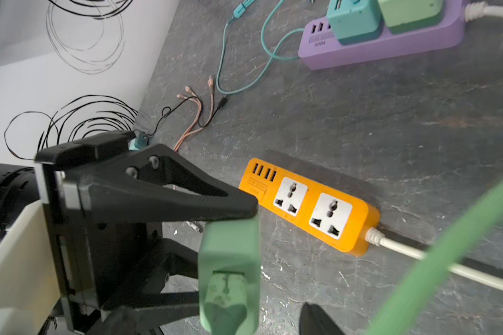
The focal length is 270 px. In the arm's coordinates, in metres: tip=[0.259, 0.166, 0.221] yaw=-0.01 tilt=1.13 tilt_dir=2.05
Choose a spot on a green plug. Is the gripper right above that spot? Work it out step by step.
Green plug: at (231, 243)
Where the gripper would land: (212, 317)
Error right in the image ≈ 0.000 m
Error up in the image ≈ 0.026 m
Image right, in the arm's axes = (cos(yaw), sin(yaw)) = (cos(-0.01), sin(-0.01)) = (1.000, -0.010)
Image up, in the arm's axes = (-sin(yaw), cos(yaw)) = (0.010, 1.000)
Move = error right × image right + error up × image up = 0.000 × (1.000, -0.010) + 0.026 × (0.010, 1.000) = (0.000, 0.026) m
Goal = tip + move = (0.259, 0.166) + (0.000, 0.026) = (0.259, 0.192) m
Length of the move = √(0.000² + 0.026²) = 0.026 m
Lined up (within 0.02 m)? 0.026 ≥ 0.02, so no
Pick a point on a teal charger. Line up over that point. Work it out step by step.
Teal charger: at (353, 17)
Where the gripper would land: (212, 317)
Error right in the image ≈ 0.050 m
Error up in the image ≈ 0.237 m
Image right, in the arm's axes = (cos(yaw), sin(yaw)) = (cos(-0.01), sin(-0.01)) = (1.000, -0.010)
Image up, in the arm's axes = (-sin(yaw), cos(yaw)) = (0.010, 1.000)
Move = error right × image right + error up × image up = 0.050 × (1.000, -0.010) + 0.237 × (0.010, 1.000) = (0.052, 0.236) m
Goal = tip + move = (0.259, 0.166) + (0.052, 0.236) = (0.311, 0.402) m
Length of the move = √(0.052² + 0.236²) = 0.242 m
Lined up before the move (within 0.02 m)? 0.242 ≥ 0.02, so no
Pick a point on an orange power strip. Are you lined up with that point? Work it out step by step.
Orange power strip: at (309, 205)
Where the gripper would land: (212, 317)
Error right in the image ≈ -0.042 m, ignoring height (the point only appears right of the landing spot because of the viewpoint)
Error up in the image ≈ 0.091 m
Image right, in the arm's axes = (cos(yaw), sin(yaw)) = (cos(-0.01), sin(-0.01)) = (1.000, -0.010)
Image up, in the arm's axes = (-sin(yaw), cos(yaw)) = (0.010, 1.000)
Move = error right × image right + error up × image up = -0.042 × (1.000, -0.010) + 0.091 × (0.010, 1.000) = (-0.041, 0.091) m
Goal = tip + move = (0.259, 0.166) + (-0.041, 0.091) = (0.218, 0.257) m
Length of the move = √((-0.041)² + 0.091²) = 0.100 m
Lined up (within 0.02 m)? 0.100 ≥ 0.02, so no
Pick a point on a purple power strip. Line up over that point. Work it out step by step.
Purple power strip: at (380, 38)
Where the gripper would land: (212, 317)
Error right in the image ≈ 0.062 m
Error up in the image ≈ 0.232 m
Image right, in the arm's axes = (cos(yaw), sin(yaw)) = (cos(-0.01), sin(-0.01)) = (1.000, -0.010)
Image up, in the arm's axes = (-sin(yaw), cos(yaw)) = (0.010, 1.000)
Move = error right × image right + error up × image up = 0.062 × (1.000, -0.010) + 0.232 × (0.010, 1.000) = (0.064, 0.231) m
Goal = tip + move = (0.259, 0.166) + (0.064, 0.231) = (0.323, 0.397) m
Length of the move = √(0.064² + 0.231²) = 0.240 m
Lined up before the move (within 0.02 m)? 0.240 ≥ 0.02, so no
